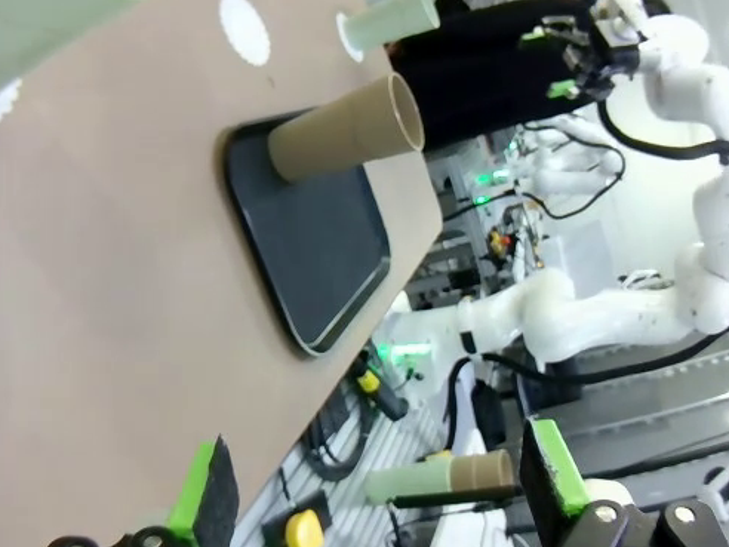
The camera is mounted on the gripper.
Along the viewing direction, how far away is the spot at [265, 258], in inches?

Depth: 20.1 inches.

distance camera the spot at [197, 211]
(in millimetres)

The spot at [197, 211] sits about 460 millimetres away.

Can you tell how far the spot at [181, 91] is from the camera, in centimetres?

I'd say 46.7 centimetres.

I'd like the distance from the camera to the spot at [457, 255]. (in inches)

Roughly 114.2 inches from the viewpoint.

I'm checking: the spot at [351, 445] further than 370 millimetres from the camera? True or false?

true

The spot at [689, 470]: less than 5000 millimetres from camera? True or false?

true

